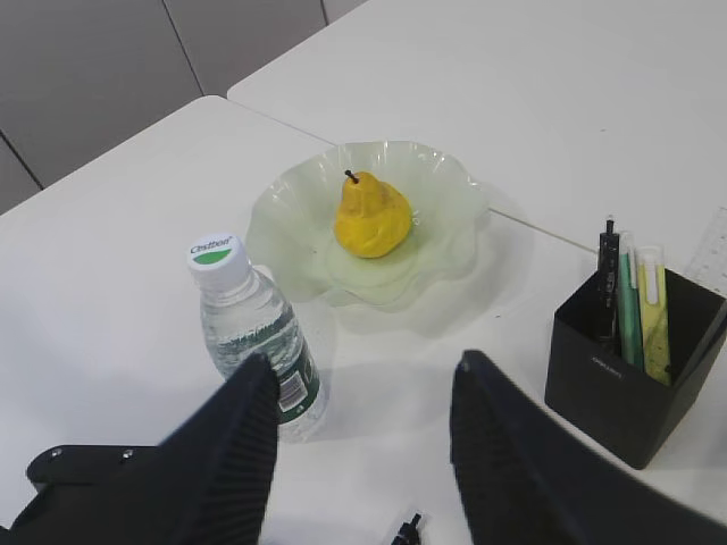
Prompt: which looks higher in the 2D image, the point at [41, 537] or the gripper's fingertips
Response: the gripper's fingertips

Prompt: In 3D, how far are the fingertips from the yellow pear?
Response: approximately 377 mm

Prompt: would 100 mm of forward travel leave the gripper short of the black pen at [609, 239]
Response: yes

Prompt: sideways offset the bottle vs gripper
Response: 64 mm left

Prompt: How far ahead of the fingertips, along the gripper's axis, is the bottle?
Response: approximately 189 mm

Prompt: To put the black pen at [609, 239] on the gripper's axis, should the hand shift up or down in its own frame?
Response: down

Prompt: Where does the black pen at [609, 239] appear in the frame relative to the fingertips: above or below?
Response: above

